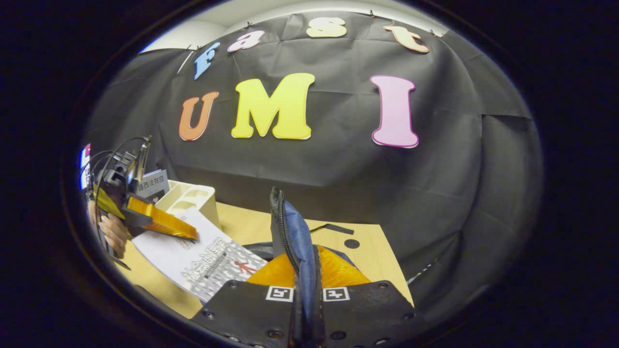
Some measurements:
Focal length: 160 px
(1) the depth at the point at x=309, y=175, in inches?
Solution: Approximately 22 in
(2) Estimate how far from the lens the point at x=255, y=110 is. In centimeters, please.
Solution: Approximately 54 cm
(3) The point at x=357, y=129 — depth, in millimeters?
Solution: Approximately 460 mm
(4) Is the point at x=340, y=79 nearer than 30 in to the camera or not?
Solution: Yes
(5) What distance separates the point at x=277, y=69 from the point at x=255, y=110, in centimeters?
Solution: Approximately 23 cm
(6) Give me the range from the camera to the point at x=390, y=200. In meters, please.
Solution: Approximately 0.53 m
